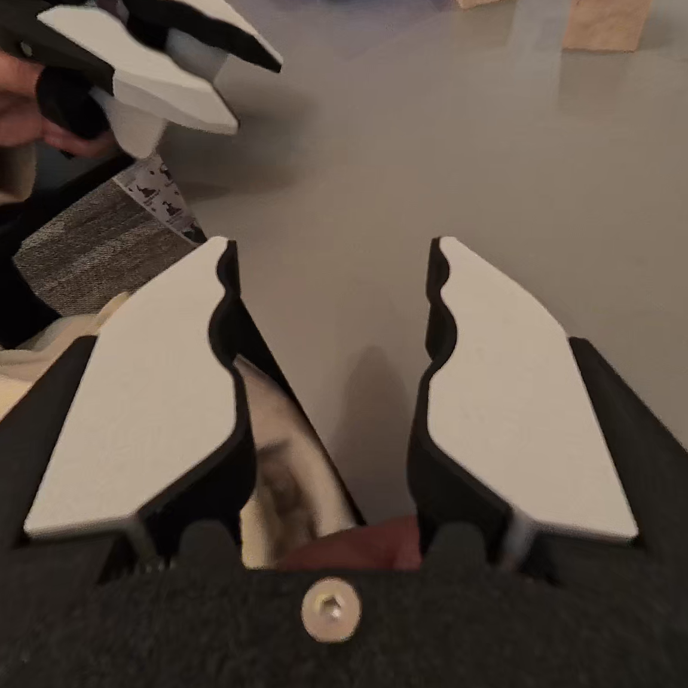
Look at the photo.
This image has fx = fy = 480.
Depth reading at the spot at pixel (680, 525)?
65 millimetres
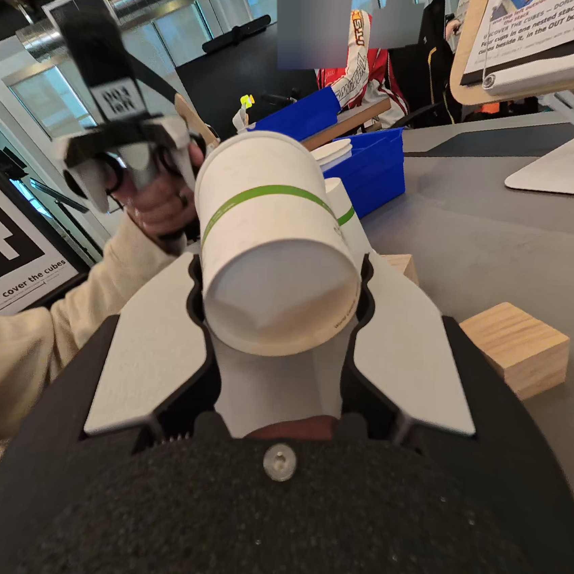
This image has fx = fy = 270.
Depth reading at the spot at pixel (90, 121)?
3995 millimetres
